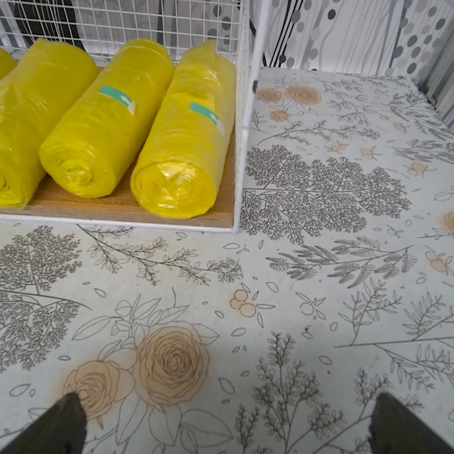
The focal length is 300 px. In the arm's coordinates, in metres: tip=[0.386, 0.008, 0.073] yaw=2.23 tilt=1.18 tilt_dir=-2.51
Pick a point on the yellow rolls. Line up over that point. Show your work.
Yellow rolls: pixel (93, 114)
Spot straight below the gripper: (219, 442)
Gap right in the image ≈ -0.086 m
Gap up in the image ≈ 0.149 m
Image right, in the arm's axes = (cos(yaw), sin(yaw)) = (cos(2.23), sin(2.23)) = (-0.612, 0.790)
Image up, in the arm's axes = (-sin(yaw), cos(yaw)) = (-0.790, -0.612)
Move = gap right * image right + gap up * image up = -0.086 * (-0.612, 0.790) + 0.149 * (-0.790, -0.612) = (-0.065, -0.159) m
Target = tip + move = (0.386, 0.008) + (-0.065, -0.159) = (0.321, -0.151) m
Length of the move = sqrt((-0.065)^2 + (-0.159)^2) = 0.172 m
Lined up before moving (within 0.02 m)? 0.172 >= 0.02, so no
